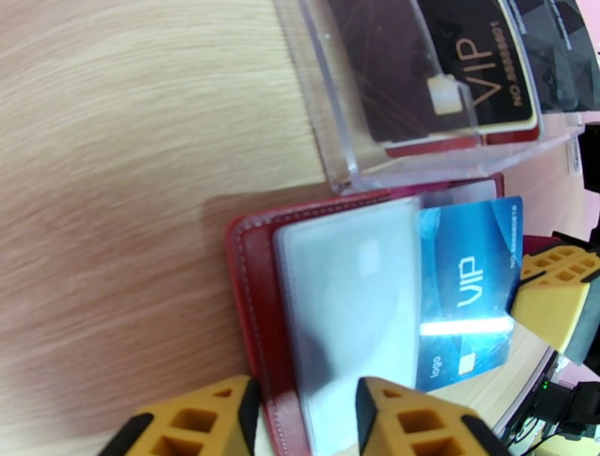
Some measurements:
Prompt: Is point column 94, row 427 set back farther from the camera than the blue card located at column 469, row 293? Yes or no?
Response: no

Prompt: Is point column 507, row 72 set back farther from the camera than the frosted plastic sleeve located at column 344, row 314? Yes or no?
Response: no

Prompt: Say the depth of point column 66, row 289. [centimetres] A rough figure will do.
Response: 6 cm

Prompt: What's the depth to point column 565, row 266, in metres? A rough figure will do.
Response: 0.12 m

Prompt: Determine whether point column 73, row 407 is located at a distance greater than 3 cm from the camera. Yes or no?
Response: yes

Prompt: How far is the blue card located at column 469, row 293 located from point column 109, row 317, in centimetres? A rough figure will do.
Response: 13 cm

